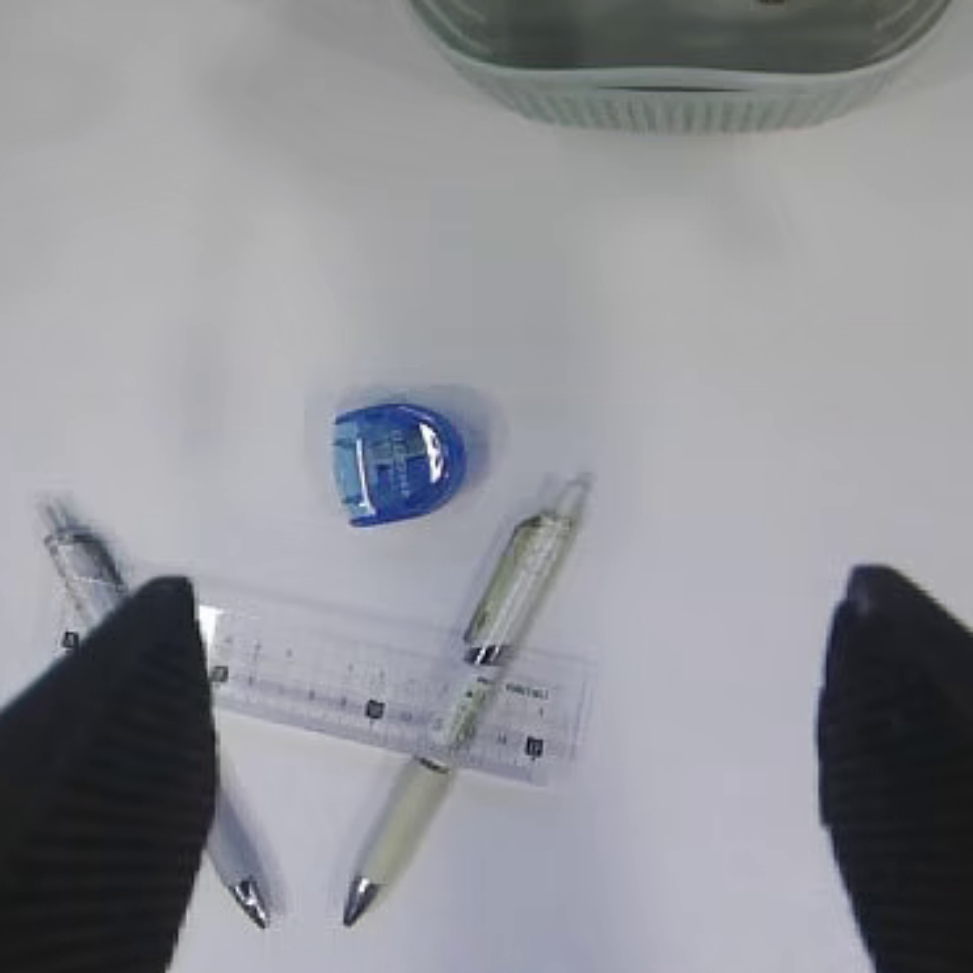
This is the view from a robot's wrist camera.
The hand-frame displacement from the fingertips to the ruler is four centimetres left, nineteen centimetres down and twenty-three centimetres forward.
The lateral move that lines the hand up with the blue sharpener is three centimetres left.
The blue sharpener appears at a camera distance of forty centimetres.
